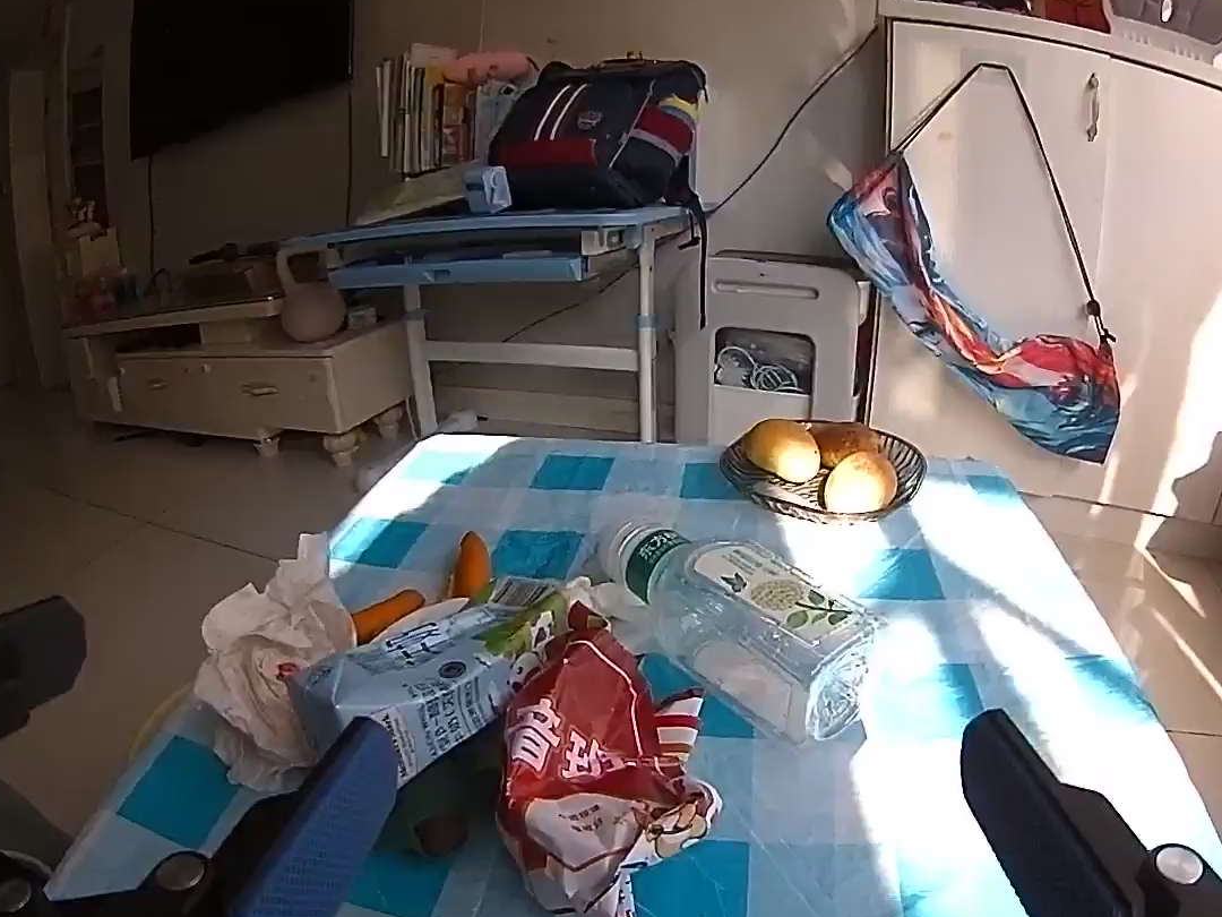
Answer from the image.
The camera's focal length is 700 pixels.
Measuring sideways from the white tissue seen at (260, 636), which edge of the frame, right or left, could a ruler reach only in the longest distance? Right.
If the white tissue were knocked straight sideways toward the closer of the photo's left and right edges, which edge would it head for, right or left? Left.
